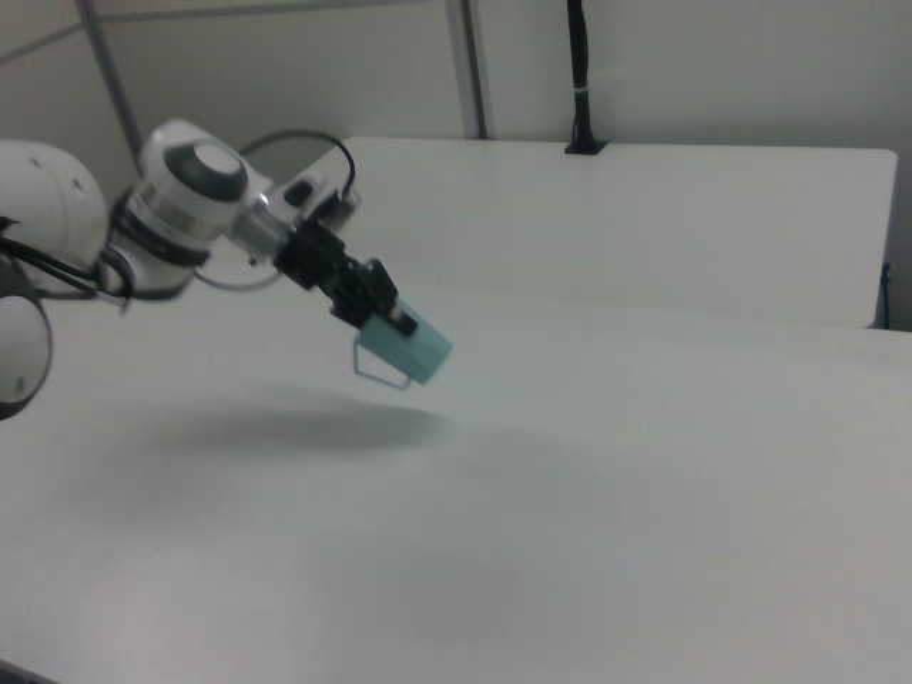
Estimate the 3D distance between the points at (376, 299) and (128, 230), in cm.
27.9
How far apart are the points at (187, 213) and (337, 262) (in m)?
0.183
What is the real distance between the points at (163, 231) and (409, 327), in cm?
30.3
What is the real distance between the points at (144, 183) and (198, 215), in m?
0.067
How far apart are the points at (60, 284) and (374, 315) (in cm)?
38.1
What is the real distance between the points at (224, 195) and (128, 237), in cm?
10.8
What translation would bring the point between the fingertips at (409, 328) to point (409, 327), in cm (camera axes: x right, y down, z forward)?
0.1, -0.2, -1.0
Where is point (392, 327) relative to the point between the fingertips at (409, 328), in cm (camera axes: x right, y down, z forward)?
-2.0, -0.2, -0.5
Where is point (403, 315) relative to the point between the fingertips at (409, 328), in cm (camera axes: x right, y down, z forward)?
-0.6, -1.5, -1.6
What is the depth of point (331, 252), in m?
0.994
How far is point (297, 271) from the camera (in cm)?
99.6
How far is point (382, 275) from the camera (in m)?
1.000
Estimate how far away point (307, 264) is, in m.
0.990
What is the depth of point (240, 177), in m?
0.926
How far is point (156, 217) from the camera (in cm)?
88.1
